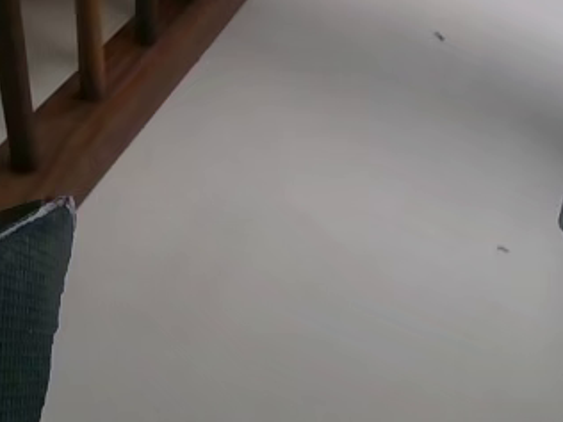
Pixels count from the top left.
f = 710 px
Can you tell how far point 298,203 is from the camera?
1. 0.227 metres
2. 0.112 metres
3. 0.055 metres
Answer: 1
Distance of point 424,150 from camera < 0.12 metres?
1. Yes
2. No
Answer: 2
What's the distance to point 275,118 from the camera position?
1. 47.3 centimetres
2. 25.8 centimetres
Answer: 2
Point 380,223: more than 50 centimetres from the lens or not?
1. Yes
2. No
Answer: 2
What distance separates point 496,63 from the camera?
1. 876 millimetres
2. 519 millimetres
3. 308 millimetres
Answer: 3
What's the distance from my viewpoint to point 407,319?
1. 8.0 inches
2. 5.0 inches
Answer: 1
